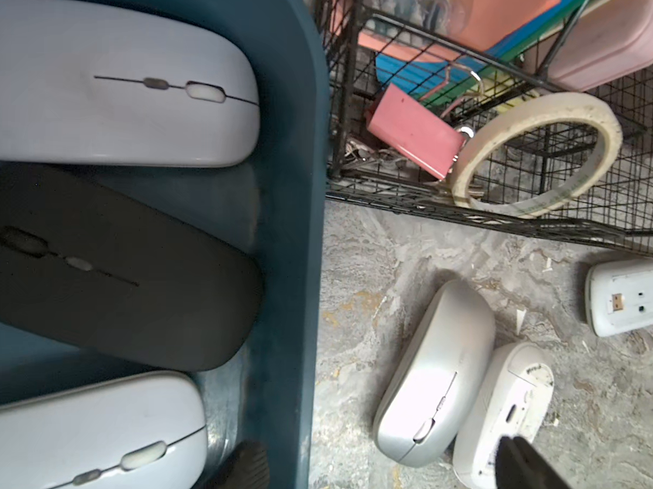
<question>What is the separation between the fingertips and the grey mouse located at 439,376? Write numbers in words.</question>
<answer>one hundred twenty-five millimetres</answer>
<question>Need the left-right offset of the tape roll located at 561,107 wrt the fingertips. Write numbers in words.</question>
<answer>right eighty-three millimetres</answer>
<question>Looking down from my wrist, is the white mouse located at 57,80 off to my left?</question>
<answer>yes</answer>
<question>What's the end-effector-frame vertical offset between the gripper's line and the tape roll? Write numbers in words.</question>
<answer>up sixty-six millimetres</answer>
